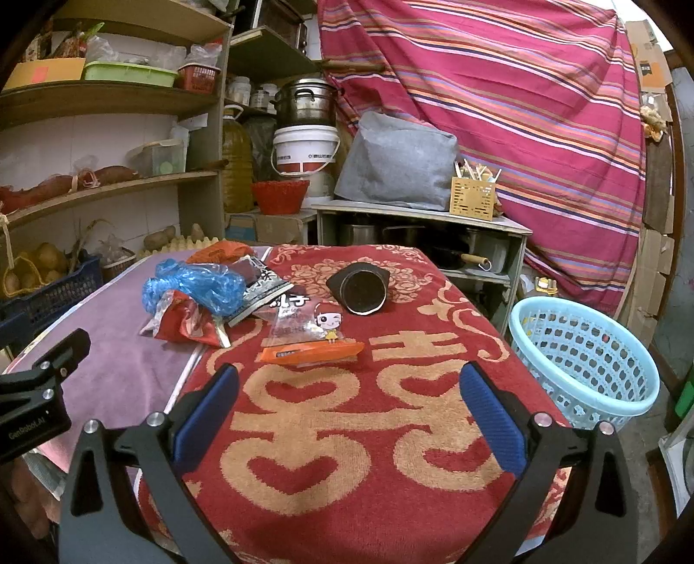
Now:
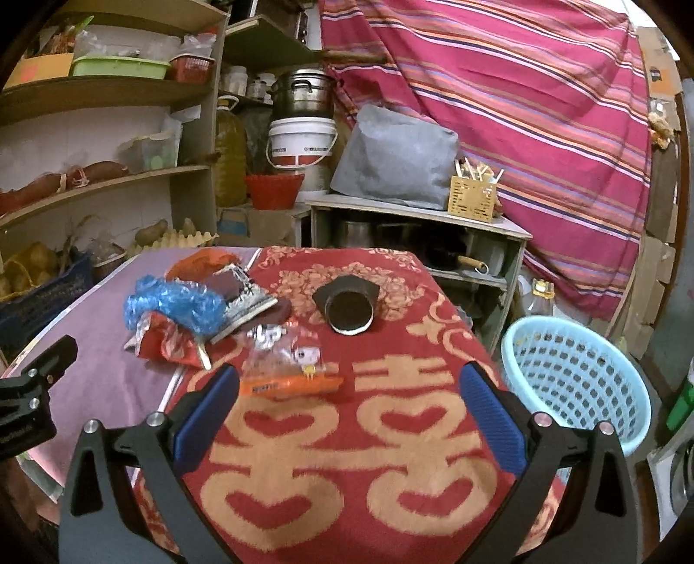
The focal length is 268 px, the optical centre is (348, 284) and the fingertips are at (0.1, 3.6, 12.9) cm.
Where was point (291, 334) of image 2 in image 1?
[313, 301]
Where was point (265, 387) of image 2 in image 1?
[288, 352]
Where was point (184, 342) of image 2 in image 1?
[203, 322]
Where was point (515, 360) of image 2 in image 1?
[523, 332]
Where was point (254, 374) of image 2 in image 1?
[277, 340]
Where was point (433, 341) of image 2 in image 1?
[444, 319]
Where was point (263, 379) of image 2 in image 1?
[287, 344]
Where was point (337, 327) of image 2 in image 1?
[352, 308]
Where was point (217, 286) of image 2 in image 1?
[236, 270]
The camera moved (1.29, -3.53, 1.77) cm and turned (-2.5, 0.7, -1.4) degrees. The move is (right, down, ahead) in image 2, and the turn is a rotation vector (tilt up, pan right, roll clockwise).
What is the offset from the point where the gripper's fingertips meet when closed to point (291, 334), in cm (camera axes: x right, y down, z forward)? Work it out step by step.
Match in image 1: (313, 301)
Lens distortion: small
Without the rotation = (313, 301) rotated by (2.5, -0.7, 1.4) degrees = (309, 288)
Parallax in y = 288 - 334 = -46 px
Pixels from centre = 288 - 284 = 4 px
Depth = (focal length × move down - pixels from centre × move ahead) / parallax = (268 × (-3.53) - 4 × 1.77) / (-46) = (-946.04 - 7.08) / (-46) = -953.12 / (-46) = 20.7 cm
Right of the camera ≈ -4.5 cm
Down from the camera ≈ 4.0 cm
Offset = (right, down, depth) - fingertips = (-4.5, 4.0, 20.7) - (0.1, 3.6, 12.9) = (-4.6, 0.4, 7.8) cm
Between the fingers? no
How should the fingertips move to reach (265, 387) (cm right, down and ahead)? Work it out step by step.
Match in image 1: (288, 352)
Lens distortion: too large to triangulate
Depth ≈ 18.7 cm
Right of the camera ≈ -6.3 cm
Down from the camera ≈ 7.8 cm
Offset = (right, down, depth) - fingertips = (-6.3, 7.8, 18.7) - (0.1, 3.6, 12.9) = (-6.4, 4.2, 5.8) cm
Between the fingers? no
